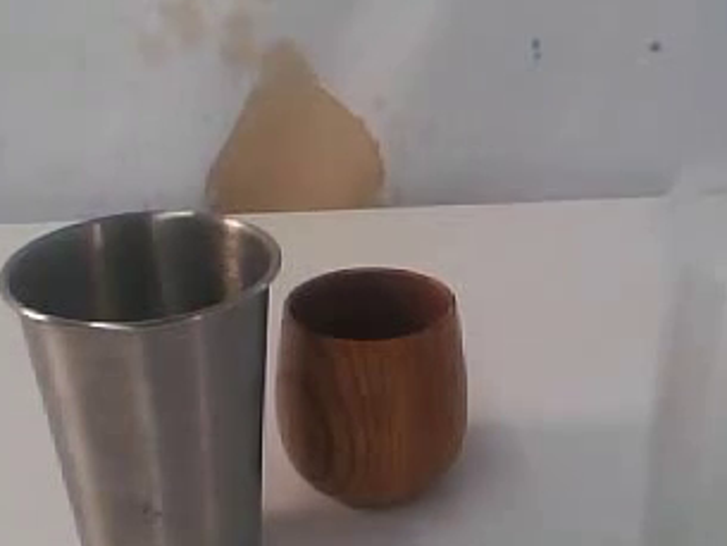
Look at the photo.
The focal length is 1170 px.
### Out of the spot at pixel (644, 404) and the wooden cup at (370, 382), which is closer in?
the wooden cup at (370, 382)

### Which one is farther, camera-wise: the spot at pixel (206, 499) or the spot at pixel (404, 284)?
the spot at pixel (404, 284)

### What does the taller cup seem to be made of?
Metal, likely stainless steel

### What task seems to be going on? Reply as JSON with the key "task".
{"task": "possibly picking up or moving a cup"}

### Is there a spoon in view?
No, there isn't.

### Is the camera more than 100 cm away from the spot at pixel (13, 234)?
no

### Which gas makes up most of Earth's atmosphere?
Nitrogen

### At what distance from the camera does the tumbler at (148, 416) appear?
approximately 34.6 cm

